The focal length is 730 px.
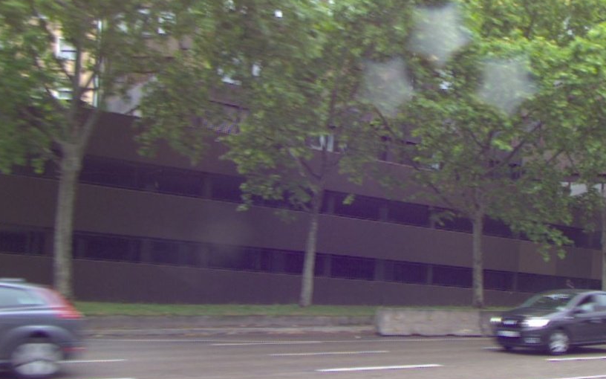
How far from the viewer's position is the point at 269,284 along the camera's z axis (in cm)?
3010

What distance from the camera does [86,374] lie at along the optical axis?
34.6 feet

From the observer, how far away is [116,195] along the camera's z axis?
27.2 meters

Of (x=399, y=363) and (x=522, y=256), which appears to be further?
(x=522, y=256)

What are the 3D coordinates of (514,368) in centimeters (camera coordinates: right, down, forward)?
(364, 295, 1219)

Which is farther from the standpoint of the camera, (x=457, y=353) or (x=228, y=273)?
(x=228, y=273)

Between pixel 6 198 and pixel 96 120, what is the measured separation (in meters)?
4.13

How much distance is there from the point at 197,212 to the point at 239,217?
1.86m

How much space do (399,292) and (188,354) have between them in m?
21.1

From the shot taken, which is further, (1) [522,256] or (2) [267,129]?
(1) [522,256]

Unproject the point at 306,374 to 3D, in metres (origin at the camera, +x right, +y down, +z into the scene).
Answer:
(0.06, 2.73, 11.05)

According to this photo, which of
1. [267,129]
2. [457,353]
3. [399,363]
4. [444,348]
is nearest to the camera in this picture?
[399,363]

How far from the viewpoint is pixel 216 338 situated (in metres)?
17.5

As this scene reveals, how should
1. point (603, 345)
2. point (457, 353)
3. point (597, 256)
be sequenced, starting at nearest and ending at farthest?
1. point (457, 353)
2. point (603, 345)
3. point (597, 256)

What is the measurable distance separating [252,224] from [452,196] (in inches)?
426

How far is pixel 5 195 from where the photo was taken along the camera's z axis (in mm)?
25338

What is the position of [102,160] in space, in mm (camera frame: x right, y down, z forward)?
(-8124, -1053, 30480)

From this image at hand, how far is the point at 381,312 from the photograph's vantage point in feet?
72.4

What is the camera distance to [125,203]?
27.3m

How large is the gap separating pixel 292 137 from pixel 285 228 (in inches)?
430

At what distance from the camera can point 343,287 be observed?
31.9 m

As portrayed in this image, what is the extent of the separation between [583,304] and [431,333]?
4.98 m

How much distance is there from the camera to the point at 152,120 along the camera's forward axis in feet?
70.1
